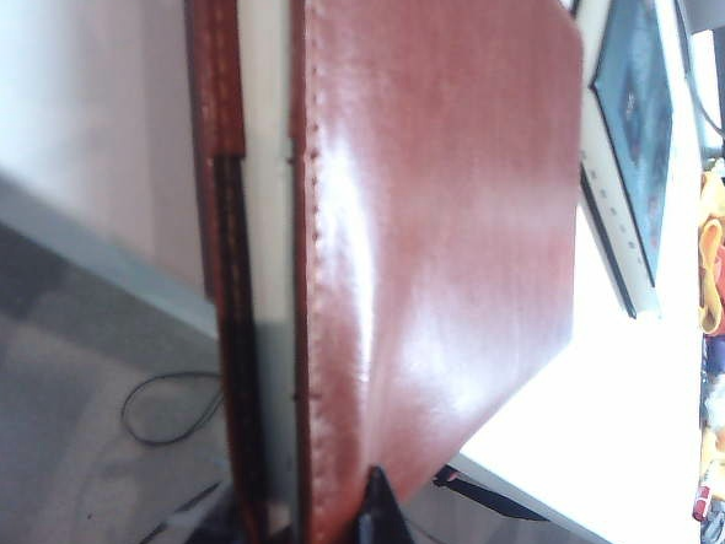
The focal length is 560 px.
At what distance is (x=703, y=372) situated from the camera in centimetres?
88.4

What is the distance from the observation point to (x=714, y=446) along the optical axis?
878 millimetres

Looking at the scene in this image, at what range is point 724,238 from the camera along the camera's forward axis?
2.911 ft

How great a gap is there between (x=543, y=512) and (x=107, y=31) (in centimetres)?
31.4

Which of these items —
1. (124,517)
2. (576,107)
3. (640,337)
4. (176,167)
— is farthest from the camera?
(124,517)

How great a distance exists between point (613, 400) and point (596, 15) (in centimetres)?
26.4

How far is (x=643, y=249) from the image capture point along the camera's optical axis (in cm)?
37.5

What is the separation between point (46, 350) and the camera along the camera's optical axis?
76.4cm

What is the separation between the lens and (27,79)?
8.7cm

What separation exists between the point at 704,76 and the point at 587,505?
75.3cm

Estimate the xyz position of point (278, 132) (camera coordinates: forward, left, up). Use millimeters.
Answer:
(85, 13, 22)

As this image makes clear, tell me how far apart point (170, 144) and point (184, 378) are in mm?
897

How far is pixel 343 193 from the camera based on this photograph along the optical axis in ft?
0.304

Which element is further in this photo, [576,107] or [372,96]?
[576,107]

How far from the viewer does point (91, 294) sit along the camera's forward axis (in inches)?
31.96

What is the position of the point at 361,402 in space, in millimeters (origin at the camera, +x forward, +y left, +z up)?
(99, 0, -23)

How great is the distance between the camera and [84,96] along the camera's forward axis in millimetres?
94

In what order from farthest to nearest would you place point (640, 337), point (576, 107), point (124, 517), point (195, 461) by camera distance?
point (195, 461) > point (124, 517) > point (640, 337) > point (576, 107)

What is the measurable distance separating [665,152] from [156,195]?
438 millimetres

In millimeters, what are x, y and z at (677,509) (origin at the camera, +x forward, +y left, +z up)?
(685, -384, -289)

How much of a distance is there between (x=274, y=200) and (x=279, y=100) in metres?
0.015

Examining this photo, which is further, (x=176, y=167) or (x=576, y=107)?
(x=576, y=107)

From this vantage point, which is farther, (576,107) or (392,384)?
(576,107)
